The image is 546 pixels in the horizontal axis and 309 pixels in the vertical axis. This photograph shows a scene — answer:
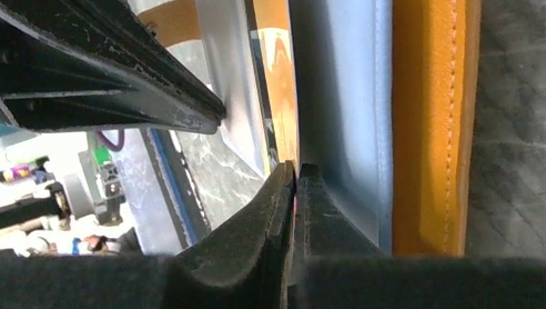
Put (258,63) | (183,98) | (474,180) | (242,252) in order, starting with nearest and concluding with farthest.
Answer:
(242,252)
(474,180)
(258,63)
(183,98)

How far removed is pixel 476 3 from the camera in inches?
3.22

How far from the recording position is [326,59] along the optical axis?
118mm

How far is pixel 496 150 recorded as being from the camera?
102mm

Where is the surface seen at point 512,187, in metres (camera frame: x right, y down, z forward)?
(0.052, 0.007, 0.101)

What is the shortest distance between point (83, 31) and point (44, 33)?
0.51 inches

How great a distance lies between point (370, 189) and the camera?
0.114m

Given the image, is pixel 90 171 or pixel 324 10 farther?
pixel 90 171

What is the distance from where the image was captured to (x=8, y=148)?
9.194 feet

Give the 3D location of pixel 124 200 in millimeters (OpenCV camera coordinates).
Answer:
(-314, 96, 1074)

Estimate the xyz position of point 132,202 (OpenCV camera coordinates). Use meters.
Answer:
(-0.215, 0.073, 0.778)

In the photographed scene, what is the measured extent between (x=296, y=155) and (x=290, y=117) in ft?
0.039

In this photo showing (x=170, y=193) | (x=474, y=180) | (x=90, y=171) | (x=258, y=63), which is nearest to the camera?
(x=474, y=180)

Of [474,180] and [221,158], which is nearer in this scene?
[474,180]

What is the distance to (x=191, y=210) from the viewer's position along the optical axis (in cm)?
41.2

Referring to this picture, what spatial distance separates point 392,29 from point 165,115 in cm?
12.2

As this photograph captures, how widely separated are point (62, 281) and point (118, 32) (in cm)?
15.6

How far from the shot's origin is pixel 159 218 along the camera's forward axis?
568 mm

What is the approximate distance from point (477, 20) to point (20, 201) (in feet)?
3.933

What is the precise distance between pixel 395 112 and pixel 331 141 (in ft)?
0.082

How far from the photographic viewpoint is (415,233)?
4.53 inches

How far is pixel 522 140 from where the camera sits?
0.312ft

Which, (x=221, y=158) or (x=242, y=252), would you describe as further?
(x=221, y=158)
